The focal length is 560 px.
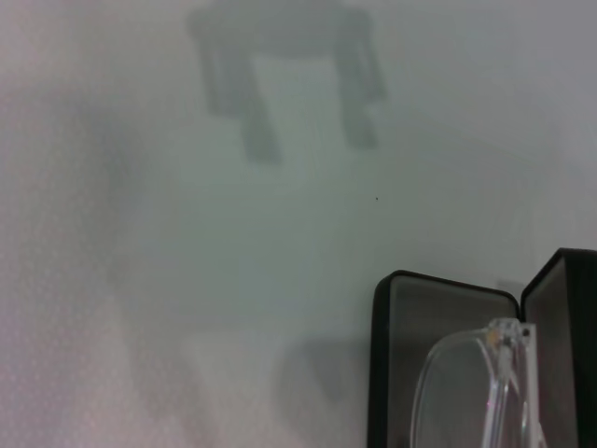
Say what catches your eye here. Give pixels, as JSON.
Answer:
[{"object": "case", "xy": [396, 372]}, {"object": "clear glasses", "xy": [476, 386]}]

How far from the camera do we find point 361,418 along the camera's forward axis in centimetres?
23.7

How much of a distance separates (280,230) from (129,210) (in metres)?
0.066

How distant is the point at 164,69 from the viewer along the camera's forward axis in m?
0.266

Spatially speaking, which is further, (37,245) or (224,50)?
(224,50)

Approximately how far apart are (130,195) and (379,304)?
0.118 metres

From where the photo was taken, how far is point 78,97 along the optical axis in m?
0.247

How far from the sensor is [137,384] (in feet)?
0.709

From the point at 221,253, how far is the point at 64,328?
0.221 ft

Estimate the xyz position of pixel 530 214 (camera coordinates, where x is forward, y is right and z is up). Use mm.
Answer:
(304, 120, 6)

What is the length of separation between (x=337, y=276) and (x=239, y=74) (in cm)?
11.1

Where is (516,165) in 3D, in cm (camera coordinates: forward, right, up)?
(31.3, 11.6, 3.3)

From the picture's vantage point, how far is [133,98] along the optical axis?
0.255 m

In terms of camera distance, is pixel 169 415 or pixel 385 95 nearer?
pixel 169 415

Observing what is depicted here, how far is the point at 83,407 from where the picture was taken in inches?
8.14

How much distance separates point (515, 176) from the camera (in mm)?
310

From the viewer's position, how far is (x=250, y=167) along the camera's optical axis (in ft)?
0.860
